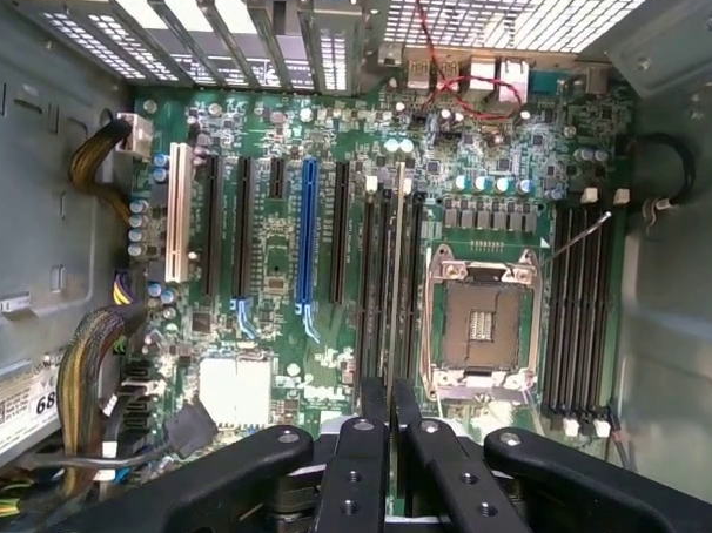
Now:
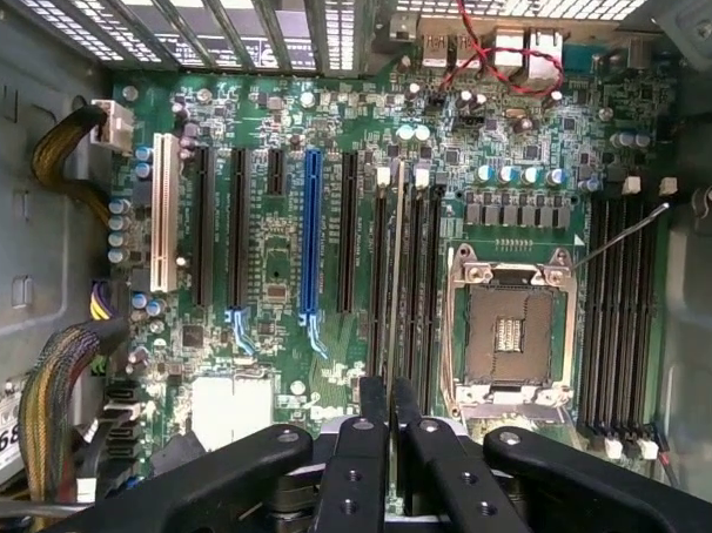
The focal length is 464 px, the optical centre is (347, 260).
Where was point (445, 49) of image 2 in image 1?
[428, 73]
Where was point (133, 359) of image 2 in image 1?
[148, 341]
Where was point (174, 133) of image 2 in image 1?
[188, 142]
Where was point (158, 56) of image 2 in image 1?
[175, 75]
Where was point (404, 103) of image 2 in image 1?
[392, 119]
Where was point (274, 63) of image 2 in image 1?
[277, 82]
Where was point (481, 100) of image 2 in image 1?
[459, 118]
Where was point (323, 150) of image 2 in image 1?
[319, 160]
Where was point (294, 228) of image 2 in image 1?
[292, 228]
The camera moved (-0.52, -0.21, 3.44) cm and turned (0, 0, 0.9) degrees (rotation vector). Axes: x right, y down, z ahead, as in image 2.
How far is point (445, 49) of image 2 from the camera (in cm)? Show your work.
In image 1: (428, 73)
Lens distortion: small
Corrected for the turn = (428, 73) rotated by (0, 0, -0.9) degrees = (425, 72)
Parallax in y = 72 − 49 = 23 px
Pixels from centre = 72 − 260 = -188 px
Depth = (focal length × move down − pixels from centre × move ahead) ÷ parallax = (464 × (-0.21) − (-188) × 3.44) ÷ 23 = (-97.44 − (-646.72)) ÷ 23 = 549.28 ÷ 23 = 23.9 cm
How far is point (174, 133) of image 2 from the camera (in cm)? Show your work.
In image 1: (188, 142)
Lens distortion: small
Corrected for the turn = (188, 142) rotated by (0, 0, -0.9) degrees = (186, 145)
Parallax in x = 186 − 174 = 12 px
Pixels from centre = 186 − 347 = -161 px
Depth = (focal length × move right − pixels from centre × move ahead) ÷ parallax = (464 × (-0.52) − (-161) × 3.44) ÷ 12 = (-241.28 − (-553.84)) ÷ 12 = 312.56 ÷ 12 = 26.0 cm
